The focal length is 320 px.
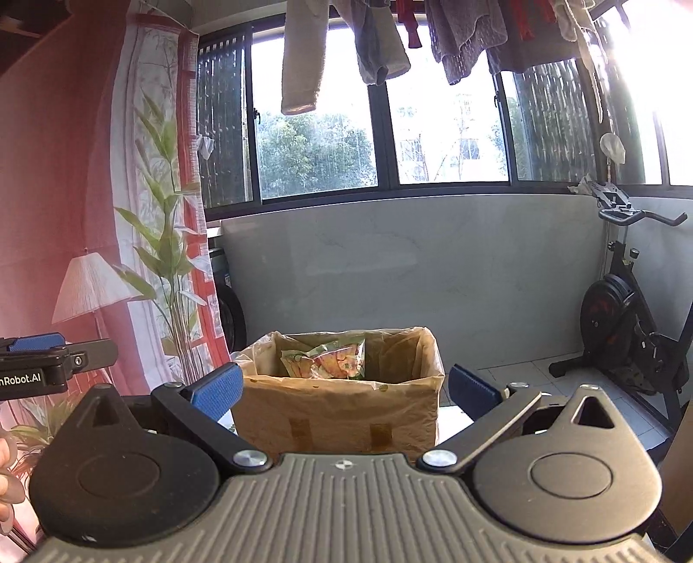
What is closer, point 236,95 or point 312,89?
point 312,89

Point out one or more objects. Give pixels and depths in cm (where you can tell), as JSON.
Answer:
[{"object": "cardboard box", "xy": [342, 418], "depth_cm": 38.9}, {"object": "snack bag", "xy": [329, 362], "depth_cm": 51.1}, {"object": "exercise bike", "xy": [628, 321]}]

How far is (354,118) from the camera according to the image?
1.61 metres

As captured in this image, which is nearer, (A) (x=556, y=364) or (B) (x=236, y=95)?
(A) (x=556, y=364)

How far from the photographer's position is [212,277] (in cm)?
99.7

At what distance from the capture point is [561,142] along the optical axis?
154.0cm

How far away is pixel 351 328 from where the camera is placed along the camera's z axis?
1705 mm

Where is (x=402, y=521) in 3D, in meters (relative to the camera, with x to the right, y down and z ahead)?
(0.009, 0.037, 0.040)

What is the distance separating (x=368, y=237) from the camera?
1597 mm

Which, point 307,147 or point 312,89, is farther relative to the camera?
point 307,147

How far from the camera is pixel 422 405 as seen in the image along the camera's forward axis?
1.196 feet

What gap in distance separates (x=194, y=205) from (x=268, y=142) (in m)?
0.94

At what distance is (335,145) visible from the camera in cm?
165.3

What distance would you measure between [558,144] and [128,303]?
2251 millimetres

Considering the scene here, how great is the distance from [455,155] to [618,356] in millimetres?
1400

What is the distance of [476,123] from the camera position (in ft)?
5.12

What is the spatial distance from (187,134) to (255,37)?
1.26m

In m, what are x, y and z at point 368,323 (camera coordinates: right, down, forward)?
(0.128, 0.193, 1.694)
